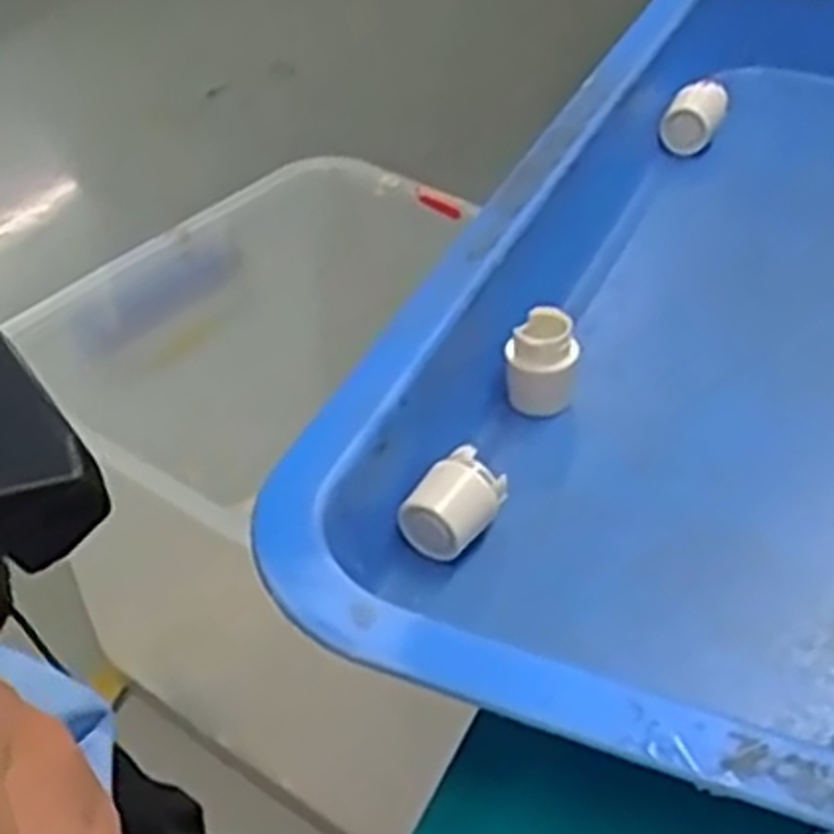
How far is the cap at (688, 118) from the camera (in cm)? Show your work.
Edges: (714, 79), (671, 155)
Physical size ~ 3.5 cm
Size in pixels = sqrt((714 - 671)**2 + (155 - 79)**2) = 87 px
Focal length ~ 1200 px
Depth = focal length * physical size / size in pixels = 1200 * 3.5 / 87 = 48.3 cm
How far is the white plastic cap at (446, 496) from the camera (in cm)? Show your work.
Edges: (488, 467), (410, 546)
Physical size ~ 3.0 cm
Size in pixels = sqrt((488 - 410)**2 + (546 - 467)**2) = 111 px
Depth = focal length * physical size / size in pixels = 1200 * 3.0 / 111 = 32.4 cm
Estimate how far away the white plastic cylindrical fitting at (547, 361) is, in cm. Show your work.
Edges: (542, 305), (542, 417)
Physical size ~ 3.4 cm
Size in pixels = 417 - 305 = 112 px
Depth = focal length * physical size / size in pixels = 1200 * 3.4 / 112 = 36.4 cm
